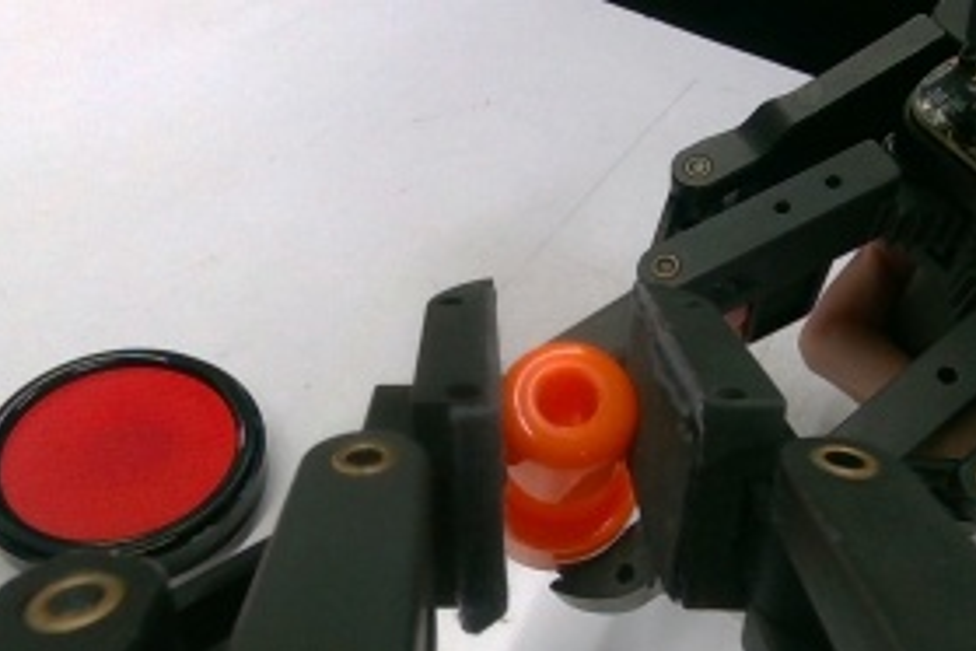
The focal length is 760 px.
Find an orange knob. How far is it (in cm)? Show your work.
Position in the image: (564, 390)
Endpoints: (570, 344), (570, 561)
Size in the image = 561 − 344 = 217 px
Real size ≈ 3.1 cm
Distance = focal length × real size / size in the image = 760 × 3.1 / 217 = 10.9 cm
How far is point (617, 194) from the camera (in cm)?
32.3
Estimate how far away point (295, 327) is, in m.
0.243
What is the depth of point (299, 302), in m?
0.251
